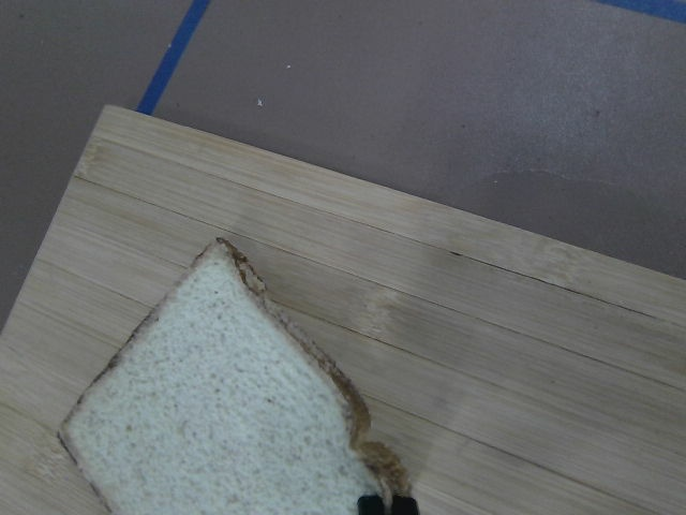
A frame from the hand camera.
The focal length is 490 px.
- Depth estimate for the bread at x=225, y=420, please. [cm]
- Looks like 16.2 cm.
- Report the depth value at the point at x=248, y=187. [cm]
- Estimated at 23.3 cm.
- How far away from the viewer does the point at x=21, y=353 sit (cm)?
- Roughly 23.6 cm.
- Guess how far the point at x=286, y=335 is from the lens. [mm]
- The depth is 163 mm.
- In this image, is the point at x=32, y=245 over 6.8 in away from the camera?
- Yes.
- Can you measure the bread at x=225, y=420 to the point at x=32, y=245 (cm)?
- They're about 17.4 cm apart.
